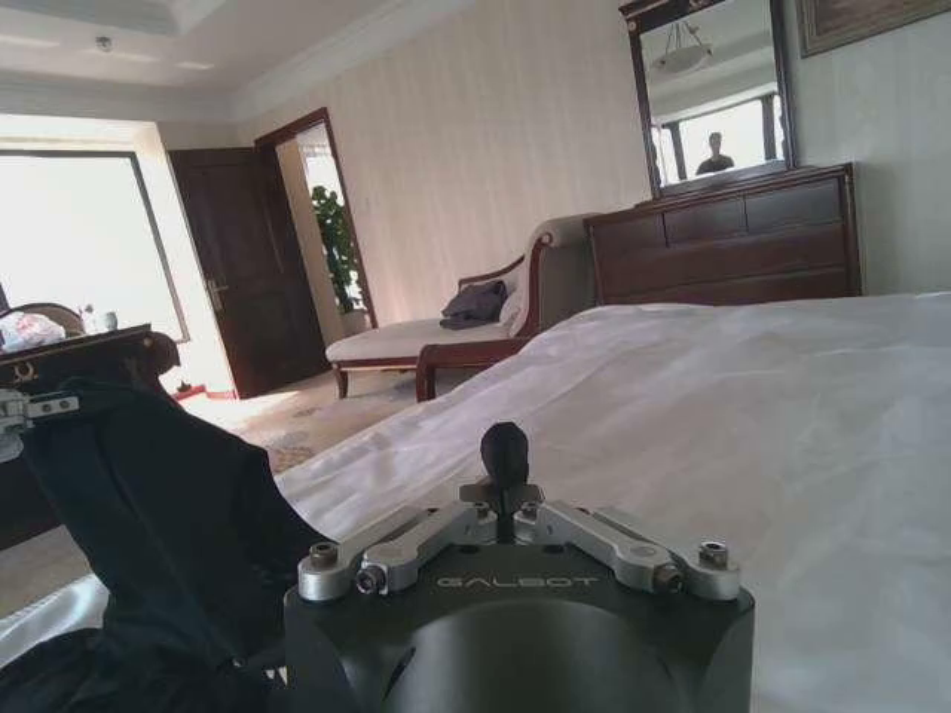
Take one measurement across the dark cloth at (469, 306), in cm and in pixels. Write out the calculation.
Real size ≈ 38.8 cm
Edge pixels: (442, 312), (503, 299)
Size in the image = √((503 - 442)² + (312 - 299)²) = 62 px
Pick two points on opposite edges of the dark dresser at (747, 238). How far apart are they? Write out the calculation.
Real size ≈ 112.4 cm
Edge pixels: (594, 251), (854, 230)
Size in the image = √((854 - 594)² + (251 - 230)²) = 261 px
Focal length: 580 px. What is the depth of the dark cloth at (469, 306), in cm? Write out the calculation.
Distance = focal length · real size / size in the image = 580 · 38.8 / 62 = 363.0 cm
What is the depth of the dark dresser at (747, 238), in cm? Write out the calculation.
Distance = focal length · real size / size in the image = 580 · 112.4 / 261 = 249.8 cm
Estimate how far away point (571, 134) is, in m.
3.398
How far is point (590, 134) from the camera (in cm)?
333.4
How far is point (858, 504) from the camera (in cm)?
42.6
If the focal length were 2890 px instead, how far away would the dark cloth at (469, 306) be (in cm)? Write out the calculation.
Distance = focal length · real size / size in the image = 2890 · 38.8 / 62 = 1808.6 cm
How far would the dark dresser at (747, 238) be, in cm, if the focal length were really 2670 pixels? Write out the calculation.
Distance = focal length · real size / size in the image = 2670 · 112.4 / 261 = 1149.8 cm
